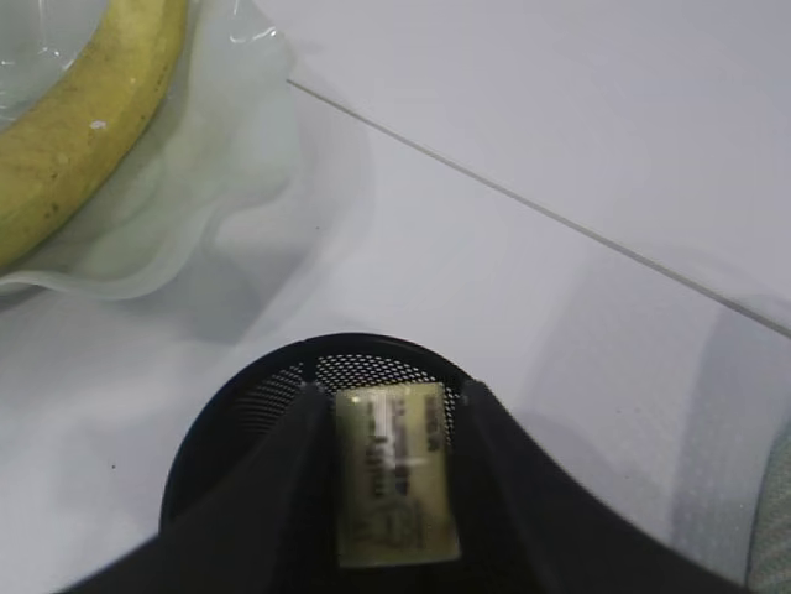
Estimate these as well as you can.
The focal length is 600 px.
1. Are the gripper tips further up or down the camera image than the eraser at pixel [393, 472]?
Up.
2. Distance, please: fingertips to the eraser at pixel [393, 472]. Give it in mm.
Roughly 16 millimetres.
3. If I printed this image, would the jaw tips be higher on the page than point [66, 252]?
No.
